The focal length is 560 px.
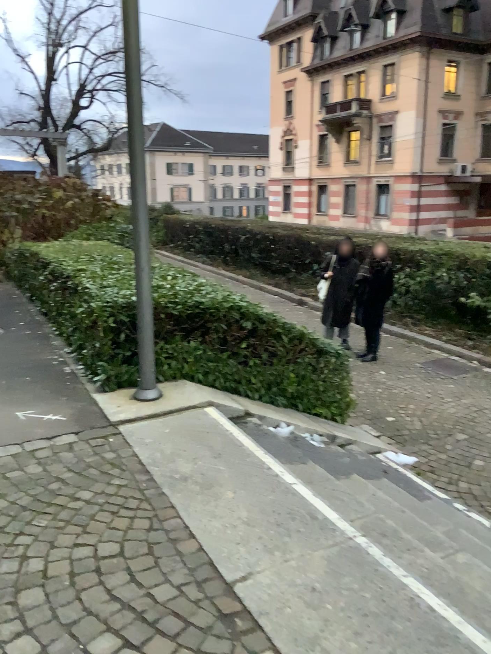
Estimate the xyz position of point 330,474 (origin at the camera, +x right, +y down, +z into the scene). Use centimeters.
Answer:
(53, 91, 349)

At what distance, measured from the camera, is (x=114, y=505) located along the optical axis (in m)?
2.79

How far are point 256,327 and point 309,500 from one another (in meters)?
2.19

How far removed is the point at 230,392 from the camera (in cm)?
460

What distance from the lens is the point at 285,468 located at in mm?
3268

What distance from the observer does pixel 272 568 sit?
93.1 inches

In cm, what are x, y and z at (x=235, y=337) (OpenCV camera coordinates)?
(-9, 9, 481)

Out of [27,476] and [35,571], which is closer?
[35,571]

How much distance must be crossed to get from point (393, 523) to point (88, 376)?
2.61 m

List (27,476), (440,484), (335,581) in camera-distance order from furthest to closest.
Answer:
(440,484) → (27,476) → (335,581)

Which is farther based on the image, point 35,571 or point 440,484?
point 440,484

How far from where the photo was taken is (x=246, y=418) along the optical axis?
4.14 m

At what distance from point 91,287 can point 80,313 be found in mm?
241

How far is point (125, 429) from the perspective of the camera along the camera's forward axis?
3662mm

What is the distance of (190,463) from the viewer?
3226 mm

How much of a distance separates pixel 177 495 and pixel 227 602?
80 cm

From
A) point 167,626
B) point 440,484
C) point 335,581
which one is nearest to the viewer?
point 167,626

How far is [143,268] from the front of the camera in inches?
152

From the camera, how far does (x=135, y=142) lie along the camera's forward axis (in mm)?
3621

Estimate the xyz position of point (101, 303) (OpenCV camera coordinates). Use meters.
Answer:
(-1.14, -0.19, 4.41)

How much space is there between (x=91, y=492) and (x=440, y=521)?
2038 millimetres

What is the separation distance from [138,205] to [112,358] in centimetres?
136
